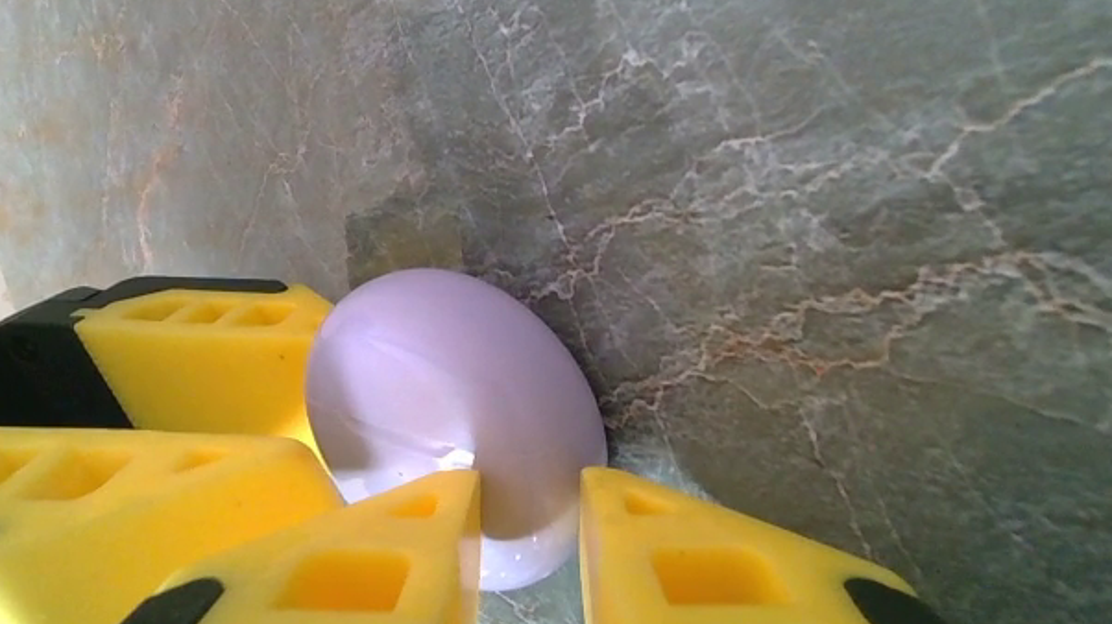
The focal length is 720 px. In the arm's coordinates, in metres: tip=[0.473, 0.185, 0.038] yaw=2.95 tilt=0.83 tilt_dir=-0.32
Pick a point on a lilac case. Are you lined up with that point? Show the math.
Lilac case: pixel (457, 401)
Going straight down, the gripper lands at: (531, 499)
Error right in the picture ≈ -0.010 m
Error up in the picture ≈ 0.012 m
Picture right, in the arm's axes = (cos(yaw), sin(yaw)) = (cos(2.95), sin(2.95)) = (-0.982, 0.190)
Picture up, in the arm's axes = (-sin(yaw), cos(yaw)) = (-0.190, -0.982)
Move = error right * picture right + error up * picture up = -0.010 * (-0.982, 0.190) + 0.012 * (-0.190, -0.982) = (0.008, -0.014) m
New position = tip + move = (0.473, 0.185) + (0.008, -0.014) = (0.481, 0.171) m
Length of the move = sqrt(0.008^2 + (-0.014)^2) = 0.016 m
Lined up (within 0.02 m)? 0.016 < 0.02, so yes
